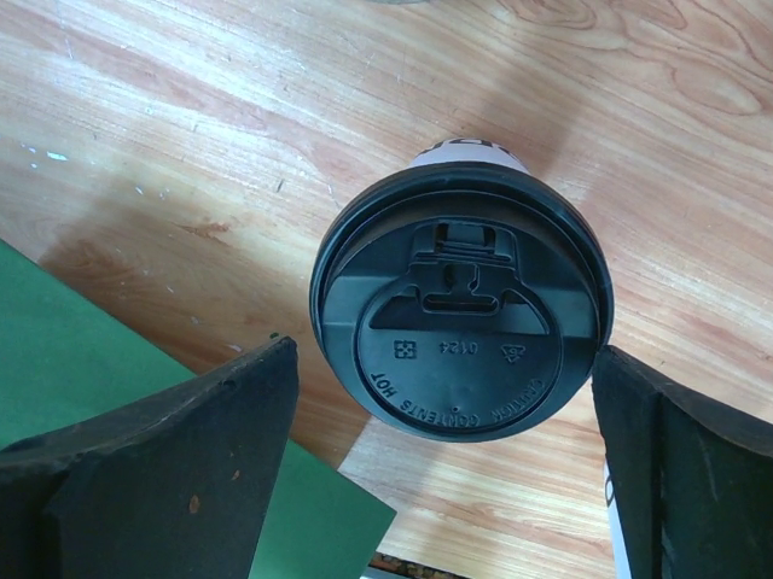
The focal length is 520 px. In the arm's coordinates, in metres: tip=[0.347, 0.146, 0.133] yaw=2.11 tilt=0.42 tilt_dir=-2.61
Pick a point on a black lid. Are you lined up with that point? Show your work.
Black lid: at (460, 284)
Spot straight below the gripper: (444, 349)
Gap right in the image ≈ 0.005 m
Gap up in the image ≈ 0.022 m
Image right, in the arm's axes = (cos(yaw), sin(yaw)) = (cos(2.11), sin(2.11)) = (-0.513, 0.858)
Image up, in the arm's axes = (-sin(yaw), cos(yaw)) = (-0.858, -0.513)
Move = gap right · image right + gap up · image up = 0.005 · (-0.513, 0.858) + 0.022 · (-0.858, -0.513) = (-0.021, -0.007) m
Target = tip + move = (0.347, 0.146) + (-0.021, -0.007) = (0.326, 0.139) m
Length of the move = √((-0.021)² + (-0.007)²) = 0.022 m
Lined up (within 0.02 m)? 0.022 ≥ 0.02, so no
